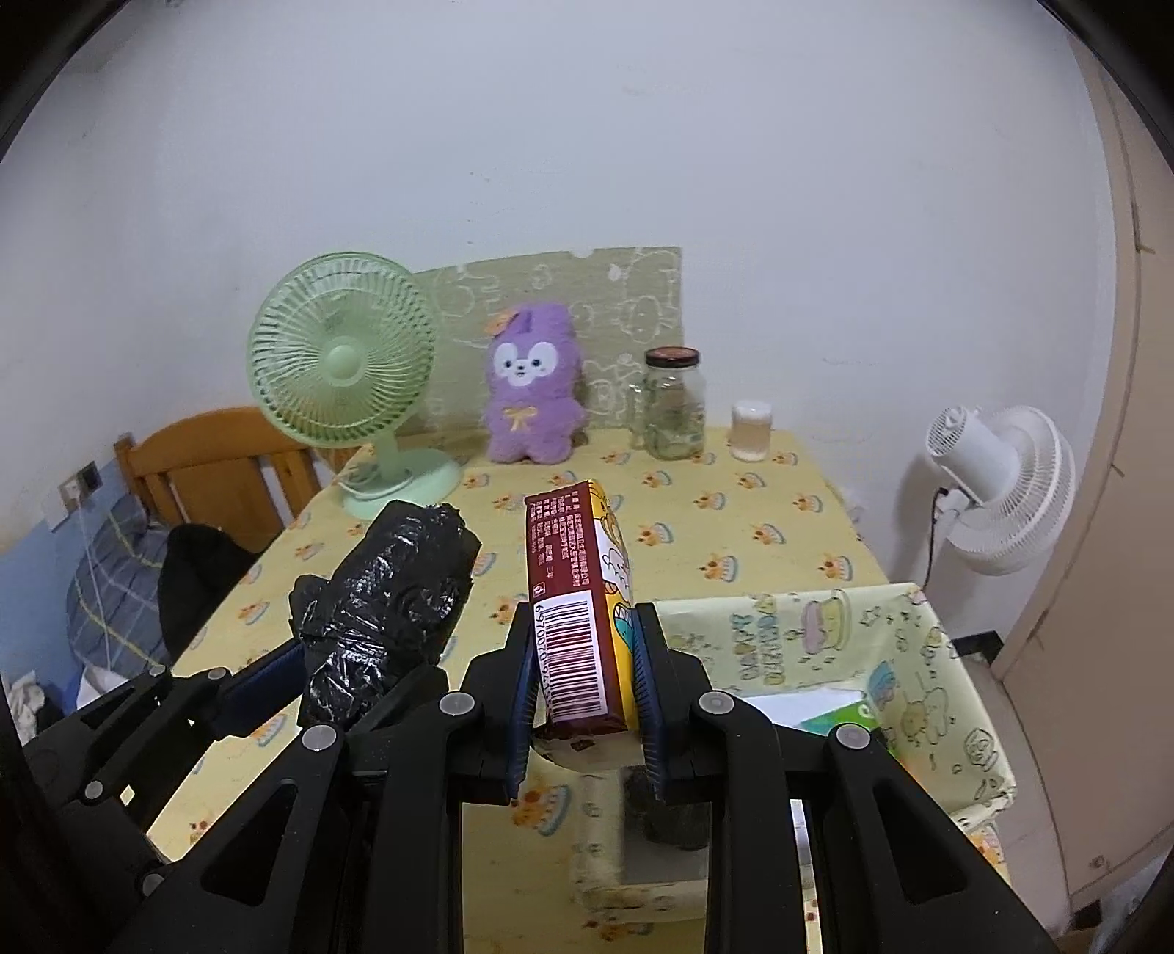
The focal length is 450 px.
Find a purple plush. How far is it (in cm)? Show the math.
Pixel: (536, 362)
Edges: (488, 383), (575, 383)
Apparent span = 575 − 488 = 87 px
Physical span ≈ 12.1 cm
Depth = focal length × physical span ÷ apparent span = 450 × 12.1 ÷ 87 = 62.6 cm
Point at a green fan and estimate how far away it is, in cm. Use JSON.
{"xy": [344, 336], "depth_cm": 37.9}
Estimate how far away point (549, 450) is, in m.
0.60
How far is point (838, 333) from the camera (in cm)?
58.3
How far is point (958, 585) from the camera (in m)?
0.81
